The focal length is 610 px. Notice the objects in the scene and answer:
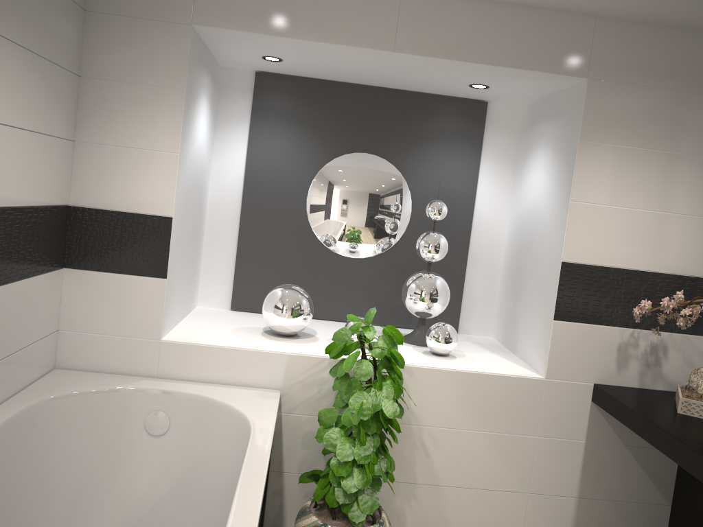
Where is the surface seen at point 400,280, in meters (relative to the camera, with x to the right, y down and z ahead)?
(0.29, 0.22, 3.61)

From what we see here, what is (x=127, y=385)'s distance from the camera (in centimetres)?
259

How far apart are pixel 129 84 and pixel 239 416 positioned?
1.49 metres

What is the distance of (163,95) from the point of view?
2.66m

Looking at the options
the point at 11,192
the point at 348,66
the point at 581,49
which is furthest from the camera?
the point at 348,66

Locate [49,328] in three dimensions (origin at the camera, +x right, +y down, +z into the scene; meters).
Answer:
(-1.30, 0.36, 2.61)

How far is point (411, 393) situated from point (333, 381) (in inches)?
14.5

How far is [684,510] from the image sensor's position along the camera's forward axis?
285 centimetres

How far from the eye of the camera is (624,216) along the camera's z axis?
2.82 metres

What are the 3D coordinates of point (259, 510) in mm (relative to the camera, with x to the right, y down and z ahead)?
(-257, 750, 1707)

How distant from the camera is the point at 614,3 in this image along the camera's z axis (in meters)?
2.58

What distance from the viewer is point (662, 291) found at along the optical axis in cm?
286

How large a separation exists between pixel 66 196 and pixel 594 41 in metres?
2.44

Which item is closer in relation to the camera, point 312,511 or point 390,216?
point 312,511

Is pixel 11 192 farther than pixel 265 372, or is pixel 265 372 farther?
pixel 265 372

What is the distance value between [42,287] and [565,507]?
2568 mm

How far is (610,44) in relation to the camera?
2760 mm

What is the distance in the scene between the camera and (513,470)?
2.89m

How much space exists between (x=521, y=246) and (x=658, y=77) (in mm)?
1080

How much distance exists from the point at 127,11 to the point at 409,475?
244 centimetres

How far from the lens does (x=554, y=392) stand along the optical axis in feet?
9.41

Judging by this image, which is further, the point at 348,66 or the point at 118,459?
the point at 348,66

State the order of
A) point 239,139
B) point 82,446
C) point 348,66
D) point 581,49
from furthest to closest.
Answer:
1. point 239,139
2. point 348,66
3. point 581,49
4. point 82,446
